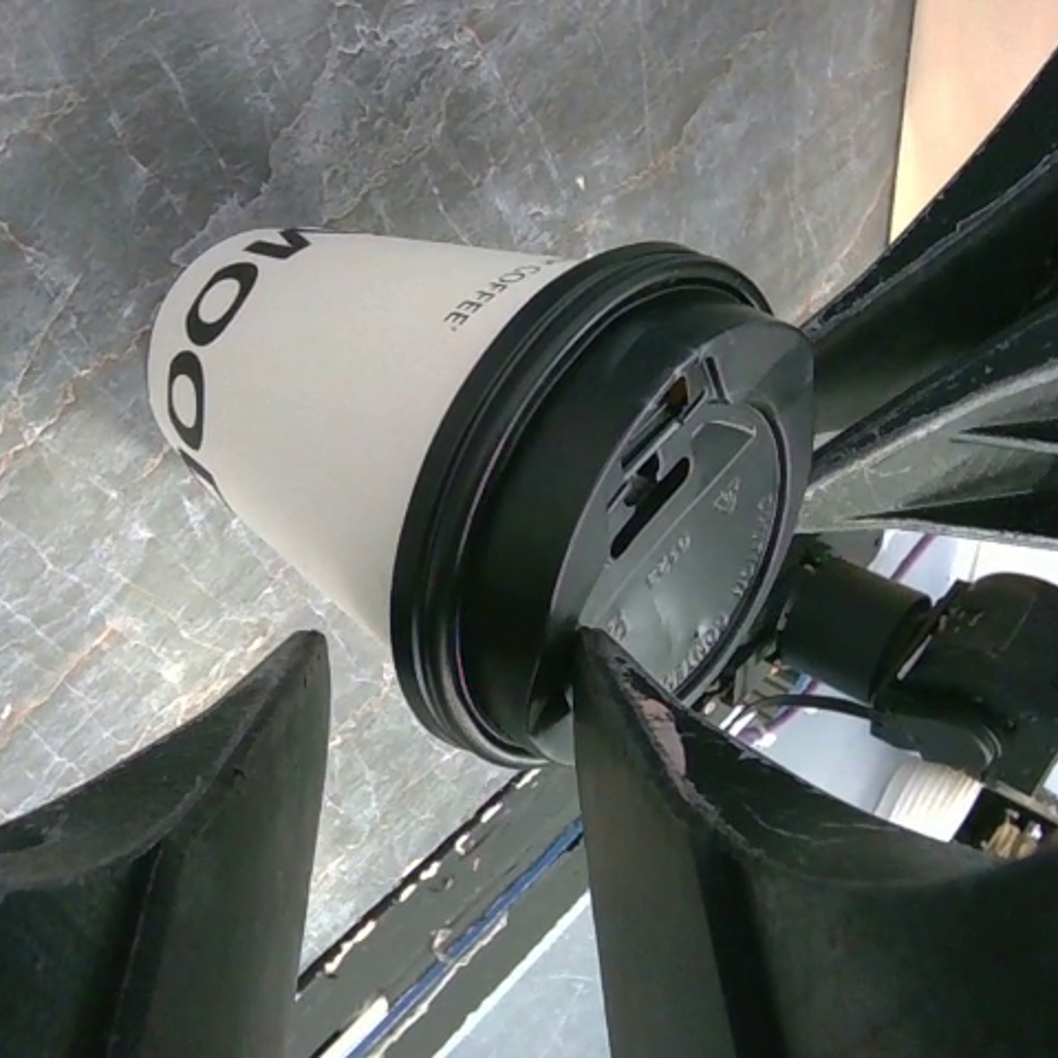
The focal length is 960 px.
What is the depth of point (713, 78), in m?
0.304
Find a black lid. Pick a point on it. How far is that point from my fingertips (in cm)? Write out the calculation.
Where the fingertips would meet: pixel (445, 651), depth ~ 14.9 cm
Black lid: pixel (616, 468), depth ~ 12.6 cm
Ahead = object depth - fingertip depth = 12.6 - 14.9 = -2.3 cm
Right of the fingertips ~ 2.3 cm
Down from the fingertips ~ -2.7 cm
Total distance = sqrt(ahead**2 + right**2 + down**2) = sqrt((-2.3)**2 + 2.3**2 + (-2.7)**2) = 4.2 cm
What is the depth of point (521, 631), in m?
0.129
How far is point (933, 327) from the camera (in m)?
0.185
